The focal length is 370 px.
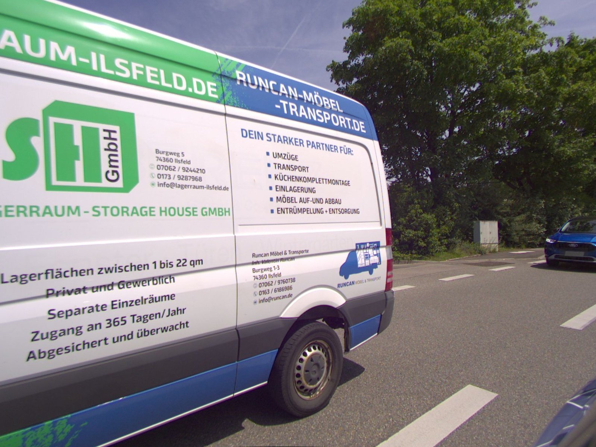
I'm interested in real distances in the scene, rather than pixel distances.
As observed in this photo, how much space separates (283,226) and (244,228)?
354mm

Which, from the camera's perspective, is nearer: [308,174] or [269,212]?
[269,212]

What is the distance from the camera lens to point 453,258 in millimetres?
14958

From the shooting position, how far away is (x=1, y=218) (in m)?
1.57

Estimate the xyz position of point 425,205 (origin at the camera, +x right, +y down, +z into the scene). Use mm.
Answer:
(5238, -716, 15516)

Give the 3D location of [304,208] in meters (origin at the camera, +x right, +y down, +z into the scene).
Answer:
(0.05, -0.11, 2.83)

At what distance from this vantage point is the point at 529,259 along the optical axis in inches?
571

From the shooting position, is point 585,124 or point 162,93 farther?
point 585,124

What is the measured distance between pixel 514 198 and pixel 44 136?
67.9 ft

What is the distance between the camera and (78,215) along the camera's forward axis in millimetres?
1779

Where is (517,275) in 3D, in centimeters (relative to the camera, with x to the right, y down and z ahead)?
(593, 136, 1034)

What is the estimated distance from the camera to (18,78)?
5.49ft

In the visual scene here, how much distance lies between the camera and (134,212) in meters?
1.97

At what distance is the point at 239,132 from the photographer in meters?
2.51

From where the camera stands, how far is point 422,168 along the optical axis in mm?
16486

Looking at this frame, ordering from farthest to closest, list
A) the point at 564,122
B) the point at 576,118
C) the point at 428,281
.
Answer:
the point at 564,122
the point at 576,118
the point at 428,281

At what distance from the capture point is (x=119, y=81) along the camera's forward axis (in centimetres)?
196

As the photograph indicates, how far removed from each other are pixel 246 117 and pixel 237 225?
0.73m

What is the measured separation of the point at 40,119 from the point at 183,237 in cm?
90

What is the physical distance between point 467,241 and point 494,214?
2932mm

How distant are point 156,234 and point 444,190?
640 inches

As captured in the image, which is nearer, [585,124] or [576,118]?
[576,118]

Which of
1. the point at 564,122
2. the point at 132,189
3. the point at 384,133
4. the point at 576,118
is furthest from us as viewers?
the point at 564,122
